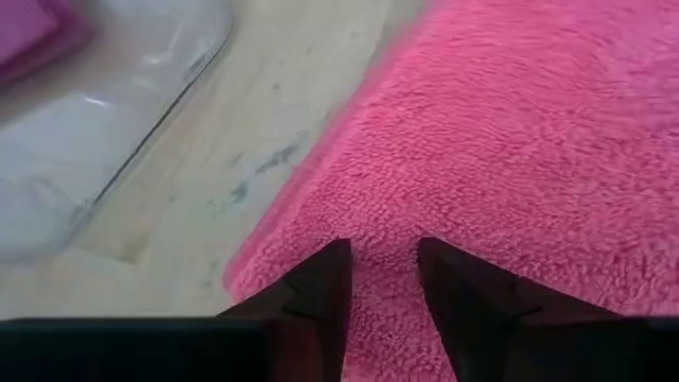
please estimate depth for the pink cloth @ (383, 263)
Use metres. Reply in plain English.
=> The pink cloth @ (383, 263) appears at a camera distance of 0.108 m.
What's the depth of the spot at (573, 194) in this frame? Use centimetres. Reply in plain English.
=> The spot at (573, 194) appears at a camera distance of 10.6 cm.
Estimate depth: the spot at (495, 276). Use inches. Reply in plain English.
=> Relative to the camera, the spot at (495, 276) sits at a depth of 2.9 in.
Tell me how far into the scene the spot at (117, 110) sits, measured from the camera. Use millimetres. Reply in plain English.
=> From where the picture was taken, the spot at (117, 110) is about 133 mm away.
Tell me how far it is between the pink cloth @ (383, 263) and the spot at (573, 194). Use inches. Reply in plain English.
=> In the real scene, the pink cloth @ (383, 263) and the spot at (573, 194) are separated by 2.5 in, point to point.
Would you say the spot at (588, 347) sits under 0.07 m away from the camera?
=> yes
